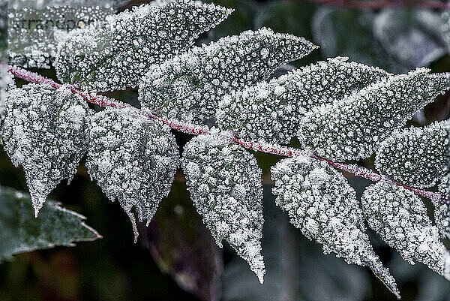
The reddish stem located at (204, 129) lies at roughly 13.6 centimetres from the camera.
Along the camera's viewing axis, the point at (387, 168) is 13.5 centimetres out.
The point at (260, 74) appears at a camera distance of 13.8 centimetres.
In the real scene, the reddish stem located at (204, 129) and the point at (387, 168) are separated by 3.4 centimetres, point to point.
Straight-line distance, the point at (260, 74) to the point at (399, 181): 3.2 centimetres.
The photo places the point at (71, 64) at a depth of 14.2 centimetres.
